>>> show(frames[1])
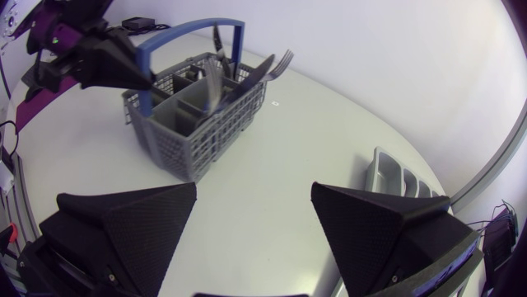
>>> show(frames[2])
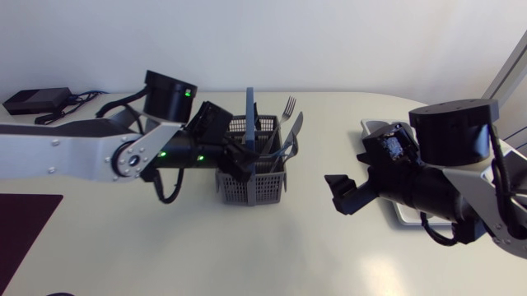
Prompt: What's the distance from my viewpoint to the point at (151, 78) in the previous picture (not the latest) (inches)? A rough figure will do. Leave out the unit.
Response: 7

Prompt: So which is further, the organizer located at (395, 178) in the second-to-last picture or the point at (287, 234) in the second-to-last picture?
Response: organizer located at (395, 178) in the second-to-last picture

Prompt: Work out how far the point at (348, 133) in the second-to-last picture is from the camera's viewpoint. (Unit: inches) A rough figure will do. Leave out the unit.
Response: 19

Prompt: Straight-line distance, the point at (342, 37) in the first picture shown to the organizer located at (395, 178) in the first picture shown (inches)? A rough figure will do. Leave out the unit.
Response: 19

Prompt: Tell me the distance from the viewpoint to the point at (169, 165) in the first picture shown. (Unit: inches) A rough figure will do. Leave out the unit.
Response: 11

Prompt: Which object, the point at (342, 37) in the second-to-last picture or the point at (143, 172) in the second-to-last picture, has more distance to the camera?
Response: point at (342, 37) in the second-to-last picture

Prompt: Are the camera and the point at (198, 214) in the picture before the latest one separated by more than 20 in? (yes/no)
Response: No

